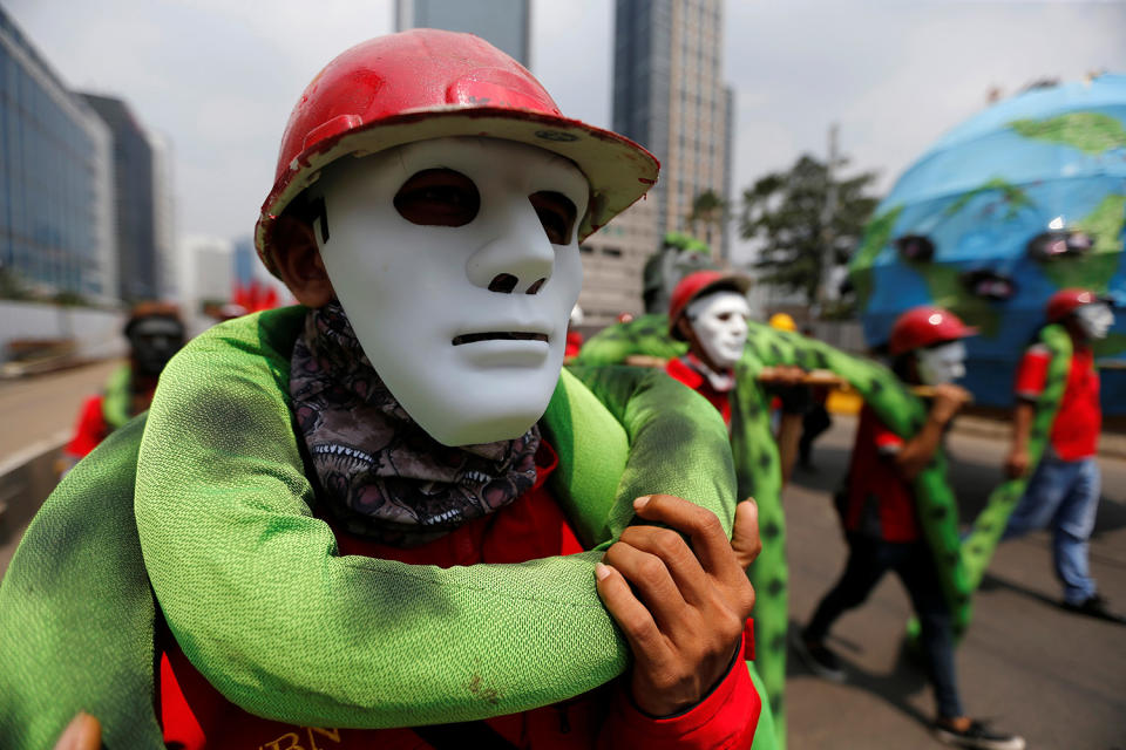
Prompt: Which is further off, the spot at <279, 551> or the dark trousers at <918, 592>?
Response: The dark trousers at <918, 592>

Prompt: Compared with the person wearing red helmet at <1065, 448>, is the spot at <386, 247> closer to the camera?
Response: Yes

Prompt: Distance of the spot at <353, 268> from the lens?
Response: 110.6 centimetres

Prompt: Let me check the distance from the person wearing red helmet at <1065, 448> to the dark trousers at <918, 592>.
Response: 155.1 centimetres

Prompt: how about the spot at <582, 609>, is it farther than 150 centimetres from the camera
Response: No

